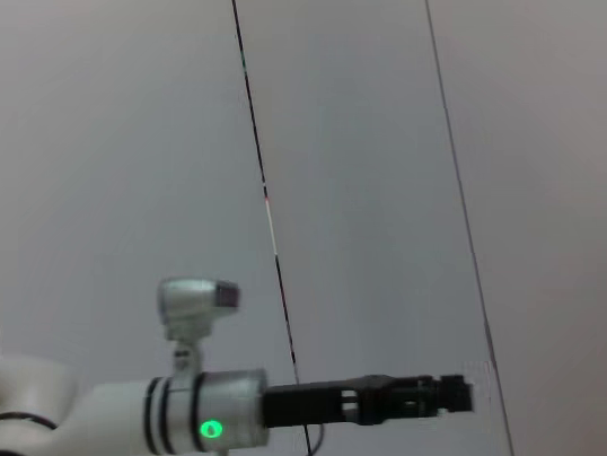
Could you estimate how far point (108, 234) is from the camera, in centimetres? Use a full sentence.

Seen from the camera, point (108, 234) lies at a depth of 93 cm.

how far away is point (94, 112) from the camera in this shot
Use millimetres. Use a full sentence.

In this image, the depth of point (94, 112) is roughly 950 mm.

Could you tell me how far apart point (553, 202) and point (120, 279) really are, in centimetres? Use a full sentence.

The straight-line distance between point (553, 202) and point (120, 279) is 57 cm.

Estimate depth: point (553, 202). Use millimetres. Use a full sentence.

Seen from the camera, point (553, 202) lies at a depth of 627 mm.

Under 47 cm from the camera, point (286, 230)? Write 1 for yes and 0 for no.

0

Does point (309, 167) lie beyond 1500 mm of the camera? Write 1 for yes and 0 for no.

0

